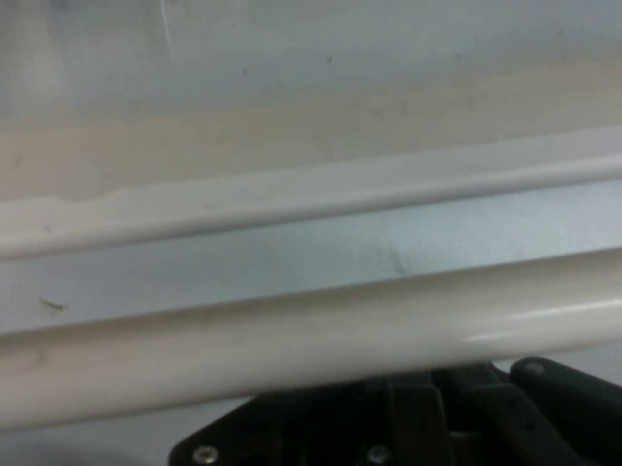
<question>Okay, the spot at pixel (40, 386) versus the spot at pixel (411, 73): which one's closer to the camera?</question>
<answer>spot at pixel (40, 386)</answer>
<question>Quick one: depth of the handle bar at (311, 336), in cm?</question>
<answer>13.4</answer>
<question>What depth would a depth sensor at the camera report for the spot at pixel (543, 70), in cm?</question>
<answer>27.6</answer>
